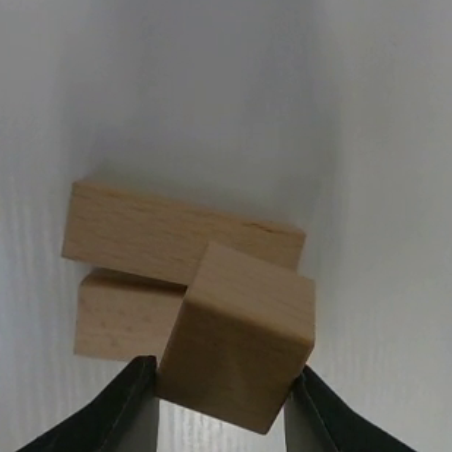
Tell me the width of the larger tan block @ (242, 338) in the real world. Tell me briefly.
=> Maybe 30 millimetres.
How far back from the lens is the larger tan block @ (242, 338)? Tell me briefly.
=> Estimated at 126 millimetres.
